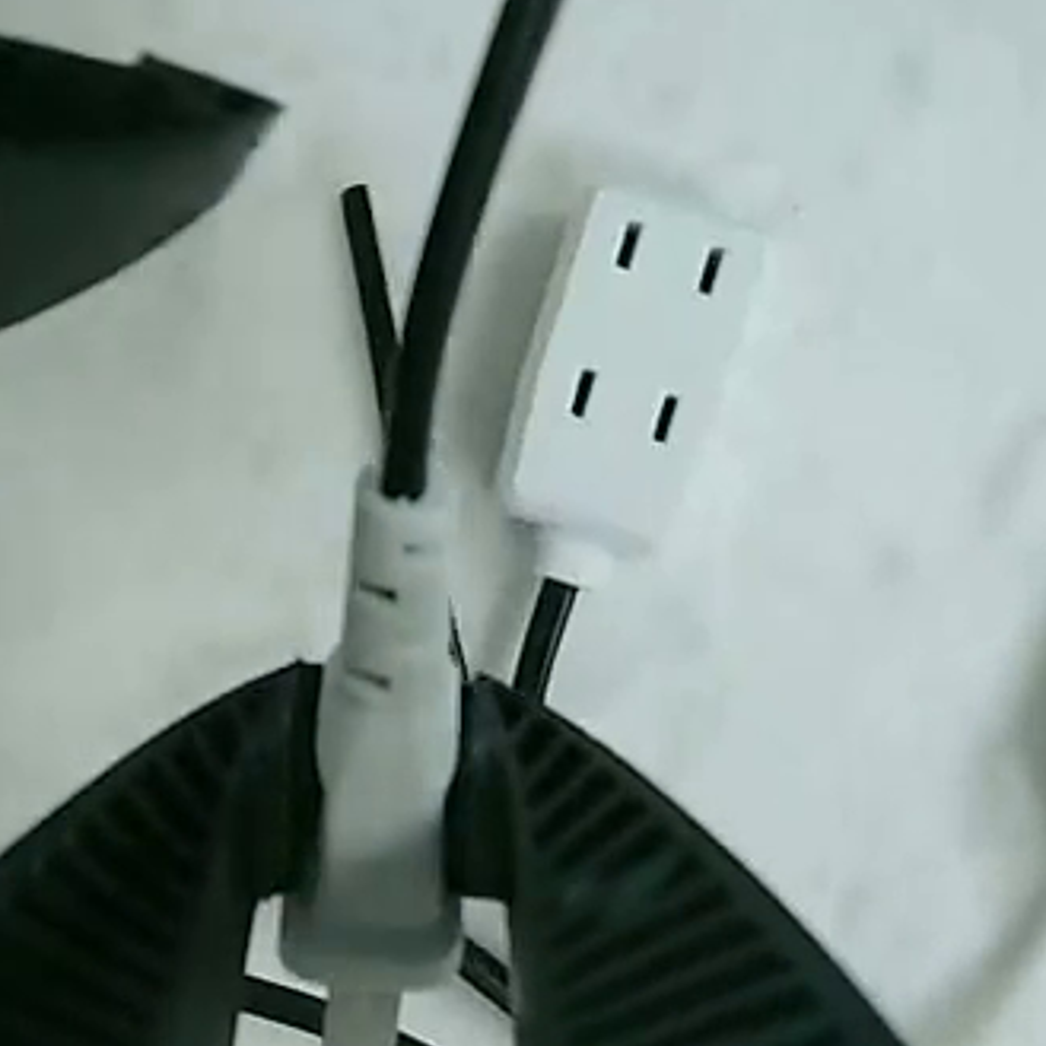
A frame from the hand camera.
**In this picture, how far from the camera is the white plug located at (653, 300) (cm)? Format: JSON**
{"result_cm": 20.5}

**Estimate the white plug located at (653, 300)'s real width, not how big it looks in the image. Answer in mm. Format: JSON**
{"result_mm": 27}

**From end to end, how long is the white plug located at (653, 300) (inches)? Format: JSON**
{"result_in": 2.2}

